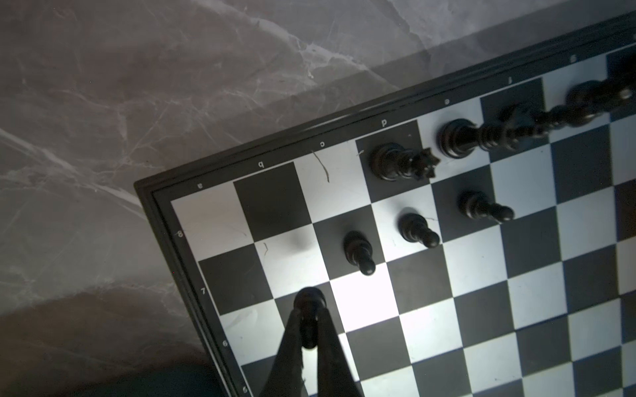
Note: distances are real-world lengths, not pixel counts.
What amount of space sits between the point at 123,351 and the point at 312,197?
177 millimetres

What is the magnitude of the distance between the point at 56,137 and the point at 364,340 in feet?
0.740

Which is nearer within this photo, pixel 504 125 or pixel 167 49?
pixel 504 125

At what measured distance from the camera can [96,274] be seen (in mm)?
152

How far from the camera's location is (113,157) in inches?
5.48

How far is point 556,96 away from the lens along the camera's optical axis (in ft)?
0.403

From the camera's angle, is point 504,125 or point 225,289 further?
point 225,289

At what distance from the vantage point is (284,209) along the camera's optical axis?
0.417ft

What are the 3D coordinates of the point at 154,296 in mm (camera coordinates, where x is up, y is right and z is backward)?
(-67, -109, -156)

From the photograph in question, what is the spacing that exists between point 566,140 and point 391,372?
0.554 feet

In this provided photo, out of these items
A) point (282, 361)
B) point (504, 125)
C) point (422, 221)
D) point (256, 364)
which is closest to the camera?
point (282, 361)

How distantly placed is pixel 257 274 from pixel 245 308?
23 mm

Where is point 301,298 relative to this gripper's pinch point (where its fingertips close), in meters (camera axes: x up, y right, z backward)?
(0.007, -0.003, -0.006)

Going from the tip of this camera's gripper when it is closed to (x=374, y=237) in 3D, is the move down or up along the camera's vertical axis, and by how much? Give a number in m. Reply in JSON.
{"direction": "up", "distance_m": 0.027}

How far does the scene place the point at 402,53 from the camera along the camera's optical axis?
0.135m

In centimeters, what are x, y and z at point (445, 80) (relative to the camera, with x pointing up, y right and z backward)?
(5.7, 7.2, -11.8)

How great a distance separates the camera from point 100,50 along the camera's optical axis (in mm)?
129

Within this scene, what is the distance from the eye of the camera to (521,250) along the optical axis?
137 millimetres

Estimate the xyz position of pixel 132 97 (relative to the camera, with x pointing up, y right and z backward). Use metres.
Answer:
(0.055, -0.107, -0.134)

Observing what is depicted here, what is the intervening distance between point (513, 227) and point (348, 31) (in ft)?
0.487

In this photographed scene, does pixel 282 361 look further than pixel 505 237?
No

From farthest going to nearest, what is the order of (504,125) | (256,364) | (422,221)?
1. (256,364)
2. (422,221)
3. (504,125)

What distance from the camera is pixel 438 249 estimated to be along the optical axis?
13.5 cm

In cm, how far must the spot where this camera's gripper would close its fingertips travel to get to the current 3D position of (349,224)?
5.5

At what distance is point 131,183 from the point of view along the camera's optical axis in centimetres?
14.2

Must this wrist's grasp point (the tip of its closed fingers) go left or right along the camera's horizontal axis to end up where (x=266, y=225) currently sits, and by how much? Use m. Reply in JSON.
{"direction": "left", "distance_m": 0.025}

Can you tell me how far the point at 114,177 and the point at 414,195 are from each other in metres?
0.185
